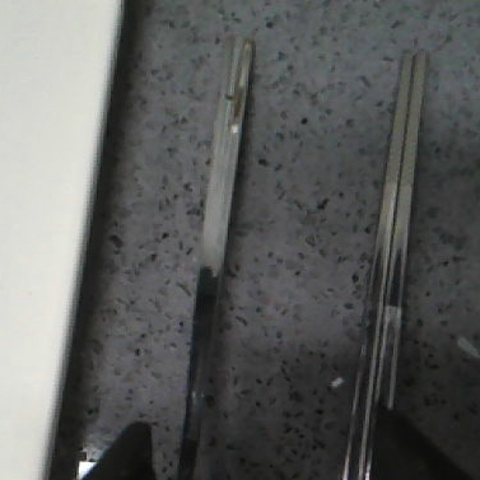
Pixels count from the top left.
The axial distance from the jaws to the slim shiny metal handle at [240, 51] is 10.4 centimetres.
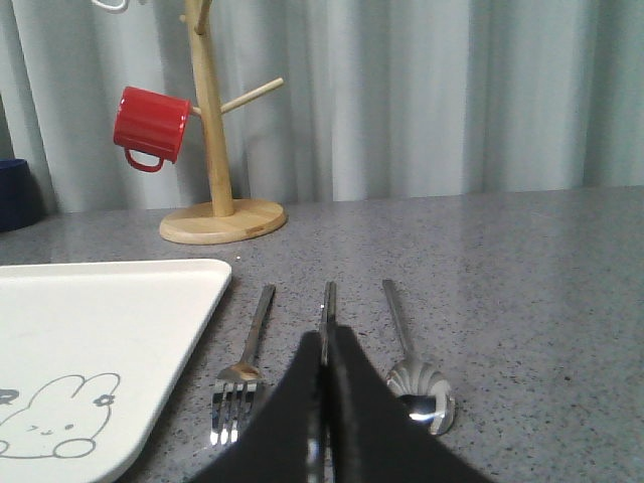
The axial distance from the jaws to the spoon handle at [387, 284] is 27.4 centimetres.
